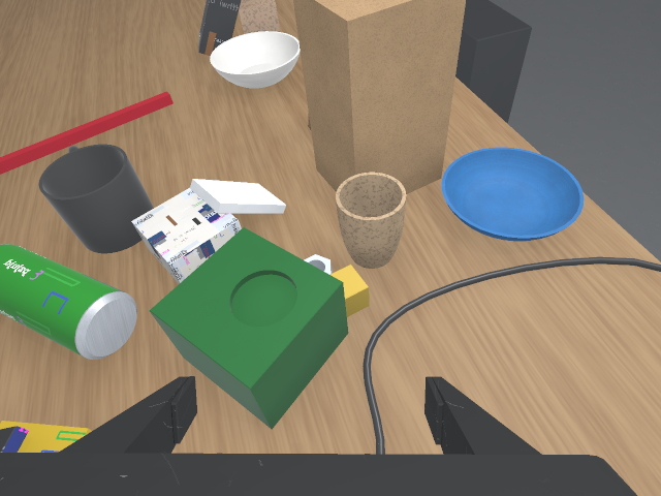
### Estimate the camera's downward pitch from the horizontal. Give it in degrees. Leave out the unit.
49

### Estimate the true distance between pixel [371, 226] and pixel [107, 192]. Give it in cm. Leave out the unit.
22.5

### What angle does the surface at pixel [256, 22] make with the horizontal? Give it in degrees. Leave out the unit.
90

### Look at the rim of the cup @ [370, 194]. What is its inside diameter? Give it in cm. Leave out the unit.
4.8

